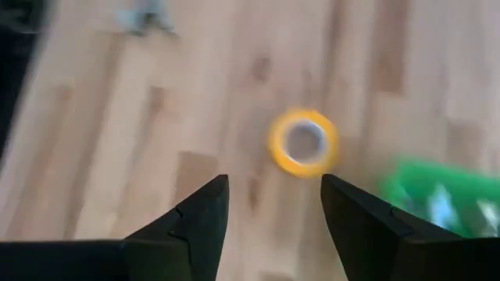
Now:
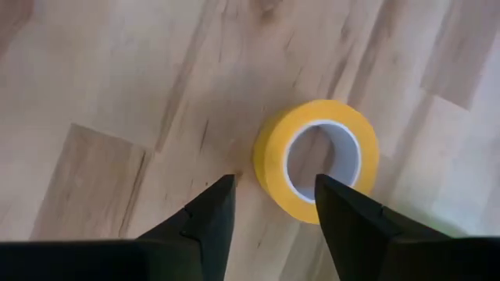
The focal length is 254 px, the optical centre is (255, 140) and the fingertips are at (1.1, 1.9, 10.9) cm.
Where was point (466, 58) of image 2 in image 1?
[390, 65]
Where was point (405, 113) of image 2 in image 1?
[357, 109]
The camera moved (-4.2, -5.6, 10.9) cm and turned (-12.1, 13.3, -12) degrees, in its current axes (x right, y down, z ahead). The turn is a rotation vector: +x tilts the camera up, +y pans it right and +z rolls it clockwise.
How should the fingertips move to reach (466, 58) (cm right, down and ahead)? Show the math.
In image 1: (390, 65)
Lens distortion: small
With the camera's turn undone = (390, 65) rotated by (12.1, -13.3, 12) degrees = (346, 37)
Shift in x = 346 - 466 = -120 px
Pixels from centre = 346 - 255 = 91 px
Depth = (focal length * move right - pixels from centre * move ahead) / shift = (254 * (-4.2) - 91 * 10.9) / (-120) = (-1066.8 - 991.9) / (-120) = -2058.7 / (-120) = 17.2 cm
Right of the camera ~ 14.5 cm
Down from the camera ~ -5.7 cm
From the fingertips = (right, down, depth) - fingertips = (14.5, -5.7, 17.2) - (1.1, 1.9, 10.9) = (13.4, -7.6, 6.3) cm
Is that point where the fingertips would close? no
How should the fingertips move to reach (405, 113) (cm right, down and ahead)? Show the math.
In image 1: (357, 109)
Lens distortion: small
With the camera's turn undone = (357, 109) rotated by (12.1, -13.3, 12) degrees = (306, 72)
Shift in x = 306 - 405 = -99 px
Pixels from centre = 306 - 255 = 51 px
Depth = (focal length * move right - pixels from centre * move ahead) / shift = (254 * (-4.2) - 51 * 10.9) / (-99) = (-1066.8 - 555.9) / (-99) = -1622.7 / (-99) = 16.4 cm
Right of the camera = (x - centre x) * depth / focal length = (405 - 255) * 16.4 / 254 = 9.7 cm
Down from the camera = (y - centre y) * depth / focal length = (113 - 140) * 16.4 / 254 = -1.7 cm
From the fingertips = (right, down, depth) - fingertips = (9.7, -1.7, 16.4) - (1.1, 1.9, 10.9) = (8.6, -3.6, 5.5) cm
Is that point where the fingertips would close? no
